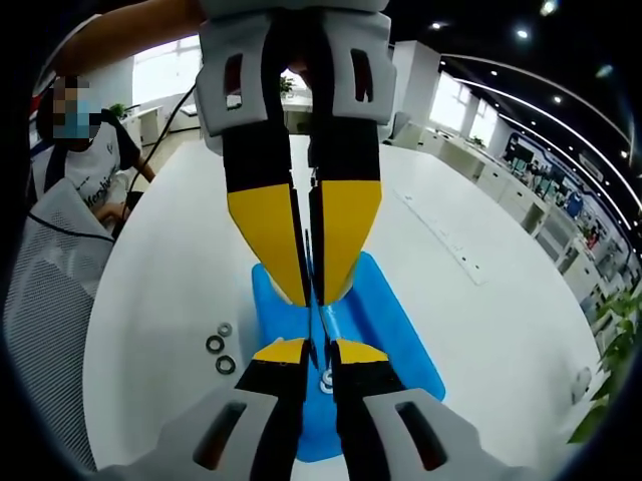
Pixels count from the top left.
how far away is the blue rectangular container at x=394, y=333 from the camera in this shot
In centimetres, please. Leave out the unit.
17.6
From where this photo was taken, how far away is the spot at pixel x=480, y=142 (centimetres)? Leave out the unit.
386.6
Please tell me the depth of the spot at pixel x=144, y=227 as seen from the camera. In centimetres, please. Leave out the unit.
25.9
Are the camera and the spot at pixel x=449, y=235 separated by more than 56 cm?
no
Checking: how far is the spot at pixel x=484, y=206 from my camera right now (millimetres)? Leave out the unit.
575
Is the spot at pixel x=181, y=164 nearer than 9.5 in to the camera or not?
no
